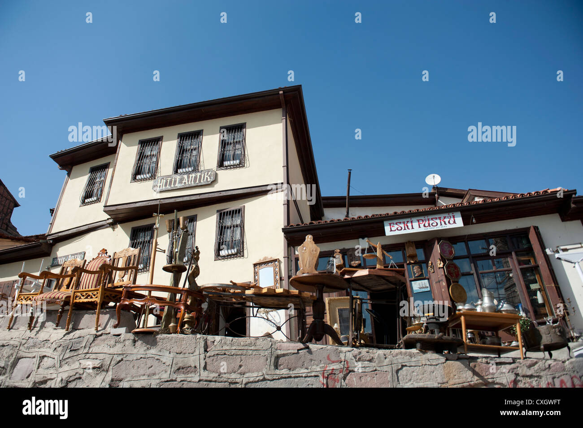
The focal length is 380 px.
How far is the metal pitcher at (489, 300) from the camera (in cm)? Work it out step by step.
Endpoints: (486, 288), (485, 312)
True size: about 36.2 cm
Apparent size = sqrt((486 - 485)^2 + (312 - 288)^2) = 24 px
Distance = focal length * true size / apparent size = 380 * 36.2 / 24 = 573.2 cm
